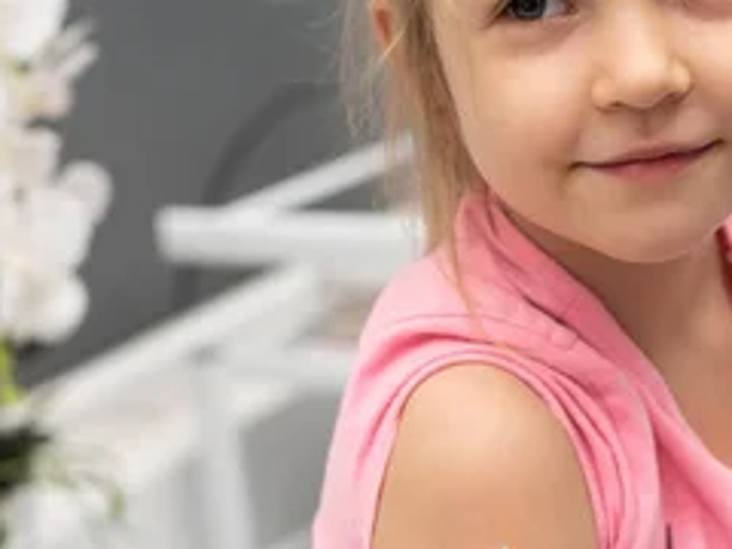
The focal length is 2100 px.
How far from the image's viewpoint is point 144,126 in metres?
1.91

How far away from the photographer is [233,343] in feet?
5.96

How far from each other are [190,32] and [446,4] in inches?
43.7

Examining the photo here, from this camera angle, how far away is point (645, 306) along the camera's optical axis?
951 mm

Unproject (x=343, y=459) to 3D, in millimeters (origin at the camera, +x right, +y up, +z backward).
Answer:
(-10, -79, -899)

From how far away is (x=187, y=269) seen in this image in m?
2.00

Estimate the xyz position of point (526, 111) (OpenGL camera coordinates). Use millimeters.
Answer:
(63, 65, -832)

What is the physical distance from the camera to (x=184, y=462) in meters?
1.88

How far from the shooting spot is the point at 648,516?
2.89 feet

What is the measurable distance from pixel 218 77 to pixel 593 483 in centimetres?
116

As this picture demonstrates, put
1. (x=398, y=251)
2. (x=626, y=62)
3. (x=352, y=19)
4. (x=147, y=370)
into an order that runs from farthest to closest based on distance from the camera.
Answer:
(x=147, y=370) → (x=398, y=251) → (x=352, y=19) → (x=626, y=62)

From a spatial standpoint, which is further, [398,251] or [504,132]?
[398,251]

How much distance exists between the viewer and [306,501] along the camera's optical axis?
2.08m

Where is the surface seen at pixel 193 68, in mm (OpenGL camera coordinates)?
(-158, 189, -1945)

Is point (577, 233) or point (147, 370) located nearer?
point (577, 233)

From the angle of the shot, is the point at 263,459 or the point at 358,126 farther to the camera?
the point at 263,459

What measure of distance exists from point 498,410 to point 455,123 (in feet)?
0.54

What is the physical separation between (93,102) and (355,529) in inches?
39.6

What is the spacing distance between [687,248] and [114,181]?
42.8 inches

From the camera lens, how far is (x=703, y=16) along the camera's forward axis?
843 mm

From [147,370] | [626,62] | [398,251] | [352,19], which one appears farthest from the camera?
[147,370]

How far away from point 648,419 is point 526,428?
89mm

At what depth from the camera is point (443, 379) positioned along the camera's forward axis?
85 cm
